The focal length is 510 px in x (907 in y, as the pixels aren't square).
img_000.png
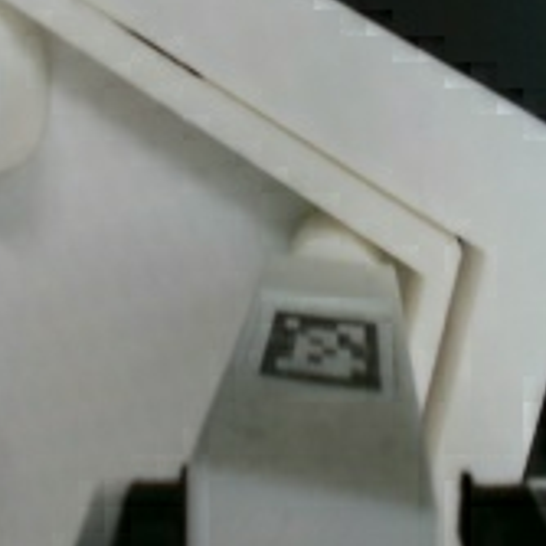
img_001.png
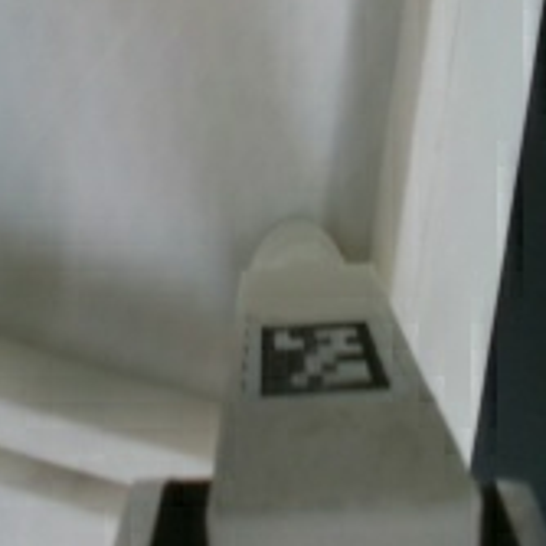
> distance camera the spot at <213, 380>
6 inches
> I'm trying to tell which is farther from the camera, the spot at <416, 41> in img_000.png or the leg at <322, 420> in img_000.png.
the spot at <416, 41> in img_000.png
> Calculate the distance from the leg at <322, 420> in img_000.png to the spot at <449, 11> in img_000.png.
4 inches
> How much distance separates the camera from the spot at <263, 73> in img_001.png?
6 inches
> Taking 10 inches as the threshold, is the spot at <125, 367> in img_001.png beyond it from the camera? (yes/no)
no
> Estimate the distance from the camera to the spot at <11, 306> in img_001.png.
6 inches
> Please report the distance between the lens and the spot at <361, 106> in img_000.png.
5 inches
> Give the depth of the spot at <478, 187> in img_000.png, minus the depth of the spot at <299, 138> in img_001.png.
-1 inch
